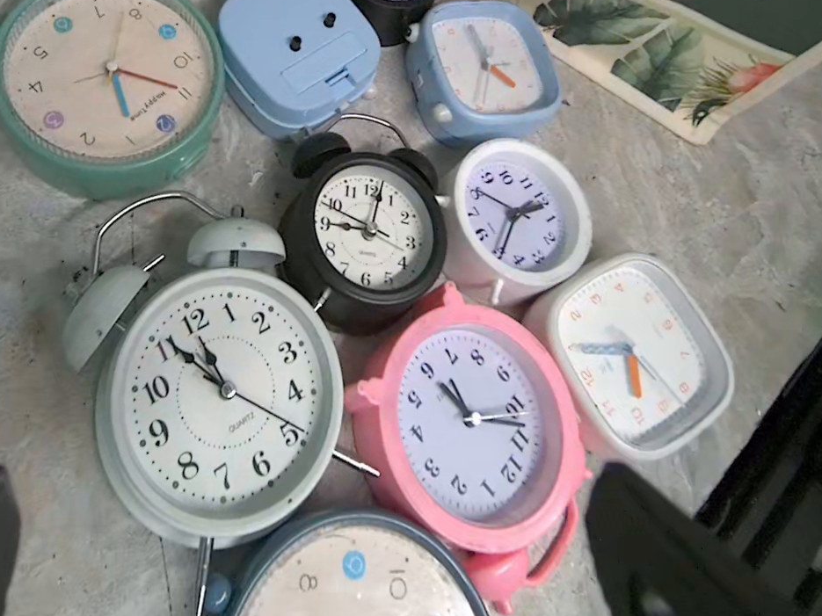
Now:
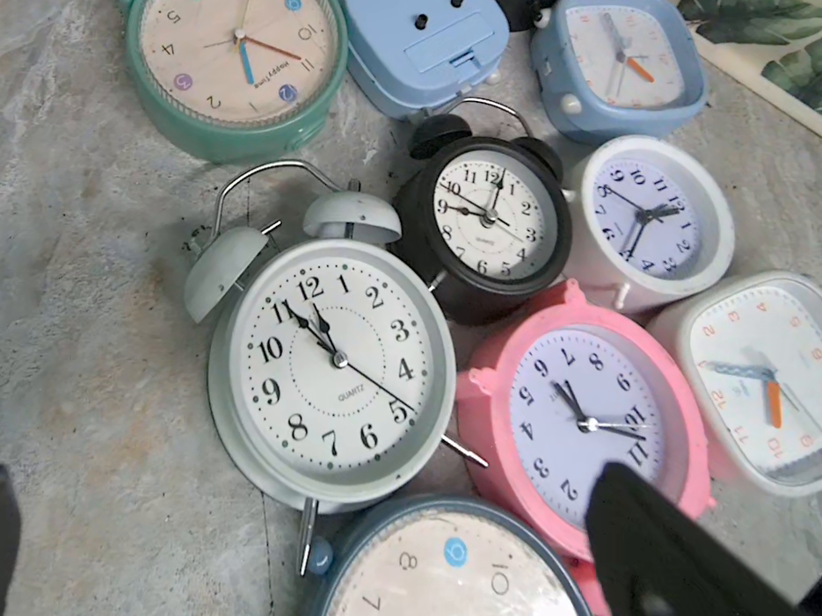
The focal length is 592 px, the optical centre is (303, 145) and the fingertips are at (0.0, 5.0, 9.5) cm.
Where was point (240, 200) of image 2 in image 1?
[123, 236]
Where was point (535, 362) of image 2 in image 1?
[421, 365]
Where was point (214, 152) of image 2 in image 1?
[91, 190]
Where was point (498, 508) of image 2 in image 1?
[392, 514]
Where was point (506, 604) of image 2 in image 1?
[404, 608]
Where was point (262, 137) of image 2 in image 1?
[141, 170]
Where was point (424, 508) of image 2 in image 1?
[320, 527]
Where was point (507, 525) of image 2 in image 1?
[401, 530]
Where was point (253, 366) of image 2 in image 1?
[139, 409]
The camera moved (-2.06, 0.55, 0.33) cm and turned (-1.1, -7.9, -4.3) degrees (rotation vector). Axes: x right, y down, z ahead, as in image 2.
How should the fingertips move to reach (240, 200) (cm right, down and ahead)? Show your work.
Same point in image 1: (123, 236)
Lens distortion: small
Without the rotation = (123, 236) rotated by (1.1, 7.9, 4.3) degrees = (204, 211)
Shift in x = 204 - 240 = -36 px
Pixels from centre = 204 - 303 = -99 px
Depth = (focal length · move right - pixels from centre · move ahead) / shift = (592 · (-2.06) - (-99) · 0.33) / (-36) = (-1219.52 - (-32.67)) / (-36) = -1186.85 / (-36) = 33.0 cm
Right of the camera ≈ -3.6 cm
Down from the camera ≈ 2.9 cm
From the fingertips = (right, down, depth) - fingertips = (-3.6, 2.9, 33.0) - (0.0, 5.0, 9.5) = (-3.6, -2.1, 23.5) cm
Would the fingertips close on that exact spot? no
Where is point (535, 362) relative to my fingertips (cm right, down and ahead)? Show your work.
Same point in image 1: (421, 365)
Lens distortion: small
Without the rotation = (421, 365) rotated by (1.1, 7.9, 4.3) degrees = (490, 371)
Shift in x = 490 - 535 = -45 px
Pixels from centre = 490 - 303 = 187 px
Depth = (focal length · move right - pixels from centre · move ahead) / shift = (592 · (-2.06) - 187 · 0.33) / (-45) = (-1219.52 - 61.71) / (-45) = -1281.23 / (-45) = 28.5 cm
Right of the camera ≈ 11.2 cm
Down from the camera ≈ 9.8 cm
From the fingertips = (right, down, depth) - fingertips = (11.2, 9.8, 28.5) - (0.0, 5.0, 9.5) = (11.2, 4.8, 19.0) cm
Would the fingertips close on that exact spot? no
